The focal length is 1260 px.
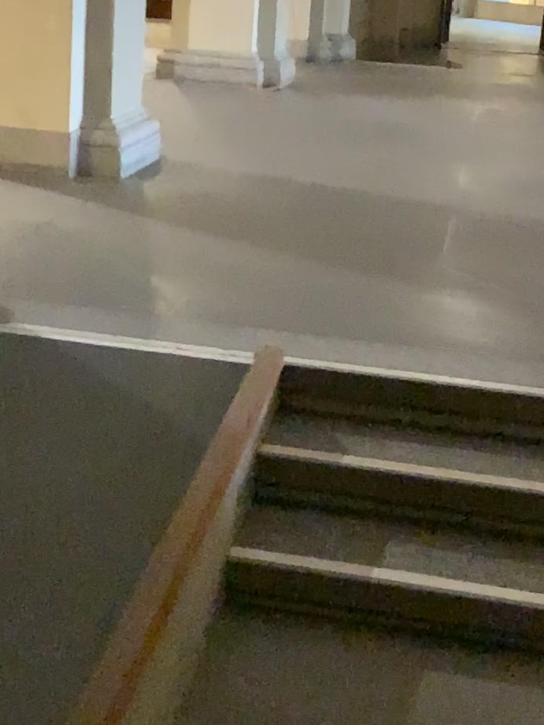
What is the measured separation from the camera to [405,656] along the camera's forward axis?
9.66ft

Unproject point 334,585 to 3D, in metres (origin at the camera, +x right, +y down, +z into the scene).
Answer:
(0.15, 0.52, 3.08)

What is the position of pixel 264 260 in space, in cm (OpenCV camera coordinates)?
(-3, -37, 453)

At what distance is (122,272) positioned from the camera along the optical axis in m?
4.30

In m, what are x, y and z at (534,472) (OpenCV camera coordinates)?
(0.68, 0.28, 3.31)

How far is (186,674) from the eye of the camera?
9.08ft

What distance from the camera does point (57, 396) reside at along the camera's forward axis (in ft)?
10.8

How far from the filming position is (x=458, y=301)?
4247 mm

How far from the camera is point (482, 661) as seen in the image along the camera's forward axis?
2951 millimetres

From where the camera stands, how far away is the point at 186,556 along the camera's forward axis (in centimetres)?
270

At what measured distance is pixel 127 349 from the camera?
361cm

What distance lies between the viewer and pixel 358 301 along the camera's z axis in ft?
13.7
